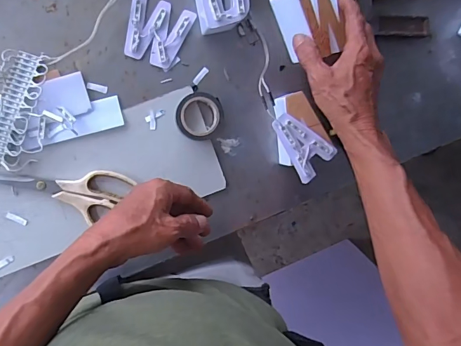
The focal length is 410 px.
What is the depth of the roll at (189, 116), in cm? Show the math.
Edge pixels: (198, 92), (198, 140)
Physical size ≈ 6.1 cm
Size in the image = 140 − 92 = 48 px
Distance = focal length × physical size ÷ size in the image = 410 × 6.1 ÷ 48 = 52.1 cm
